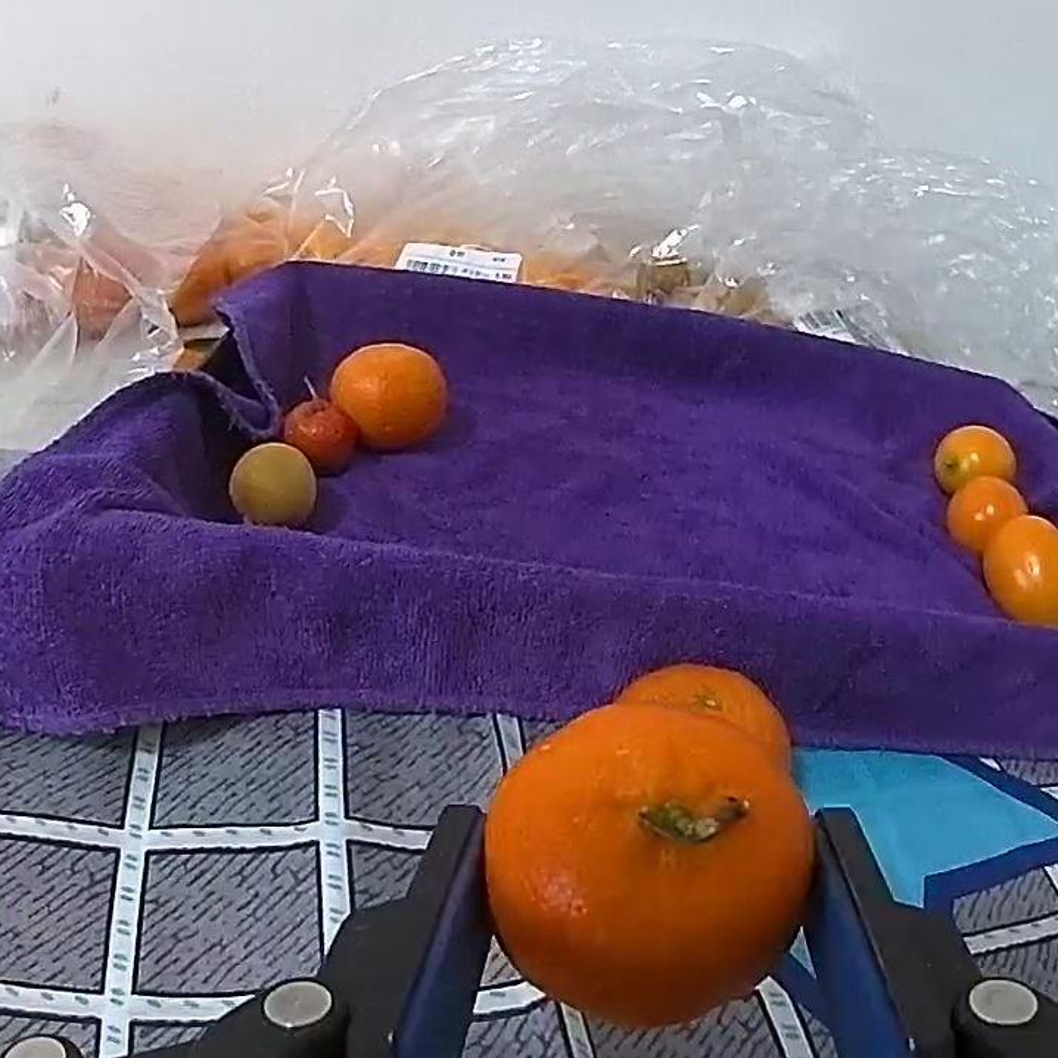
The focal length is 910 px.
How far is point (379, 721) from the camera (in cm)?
19.7
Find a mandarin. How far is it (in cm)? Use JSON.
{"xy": [649, 868], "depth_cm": 9.4}
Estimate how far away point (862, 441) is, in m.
0.378
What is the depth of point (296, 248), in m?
0.373
